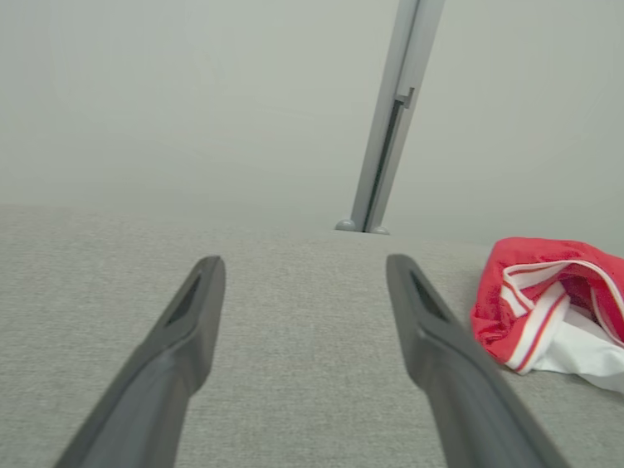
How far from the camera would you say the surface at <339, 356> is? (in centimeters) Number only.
27.3
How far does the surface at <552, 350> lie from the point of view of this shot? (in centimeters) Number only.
29.4
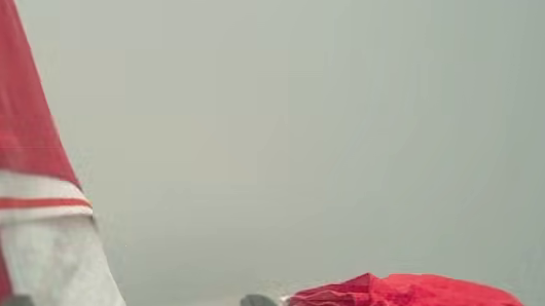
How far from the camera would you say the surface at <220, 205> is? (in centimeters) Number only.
66.6
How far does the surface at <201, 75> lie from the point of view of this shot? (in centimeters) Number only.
63.2
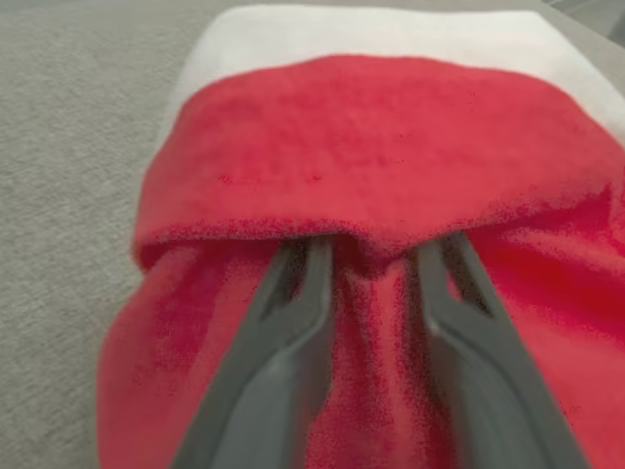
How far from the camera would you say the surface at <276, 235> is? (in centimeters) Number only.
9.9
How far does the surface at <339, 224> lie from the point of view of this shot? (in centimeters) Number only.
9.6
